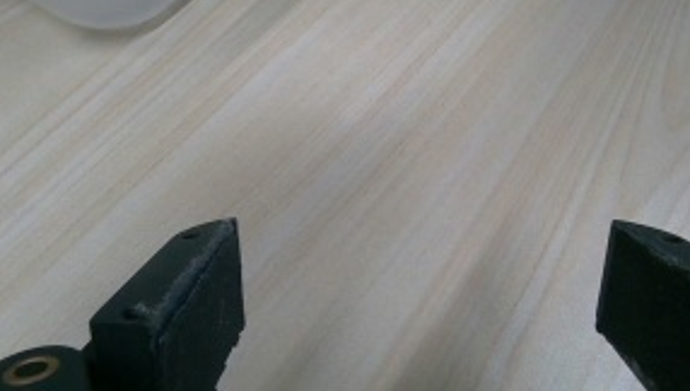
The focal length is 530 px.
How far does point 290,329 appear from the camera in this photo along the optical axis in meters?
0.134

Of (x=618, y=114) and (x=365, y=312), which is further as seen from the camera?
(x=618, y=114)

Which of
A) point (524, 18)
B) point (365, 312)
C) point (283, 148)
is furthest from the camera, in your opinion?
point (524, 18)

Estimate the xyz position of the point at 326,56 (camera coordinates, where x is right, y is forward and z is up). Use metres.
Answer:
(-0.006, 0.178, 0.046)

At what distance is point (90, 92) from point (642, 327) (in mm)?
160

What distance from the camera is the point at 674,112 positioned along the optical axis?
174 millimetres

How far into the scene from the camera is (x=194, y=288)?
0.244 feet

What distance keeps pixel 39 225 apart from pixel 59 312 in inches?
1.02

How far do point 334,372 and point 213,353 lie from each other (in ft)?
0.183

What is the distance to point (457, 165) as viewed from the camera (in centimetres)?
15.9

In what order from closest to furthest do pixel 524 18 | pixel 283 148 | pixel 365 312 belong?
pixel 365 312 → pixel 283 148 → pixel 524 18

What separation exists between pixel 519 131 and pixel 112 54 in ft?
0.435

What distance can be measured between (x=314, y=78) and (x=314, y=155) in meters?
0.030

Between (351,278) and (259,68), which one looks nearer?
(351,278)

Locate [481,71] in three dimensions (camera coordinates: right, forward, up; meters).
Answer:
(0.047, 0.178, 0.042)

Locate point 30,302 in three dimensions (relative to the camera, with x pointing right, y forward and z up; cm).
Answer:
(-7.9, 13.4, -2.7)

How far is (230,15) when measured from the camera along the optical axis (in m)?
0.184

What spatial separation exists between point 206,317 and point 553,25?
16.9cm

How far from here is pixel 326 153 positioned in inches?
6.28

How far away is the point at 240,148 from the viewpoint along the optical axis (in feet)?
0.521

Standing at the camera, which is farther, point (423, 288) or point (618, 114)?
point (618, 114)

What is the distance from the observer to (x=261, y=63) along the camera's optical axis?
6.88 inches

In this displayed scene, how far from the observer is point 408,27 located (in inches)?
7.32
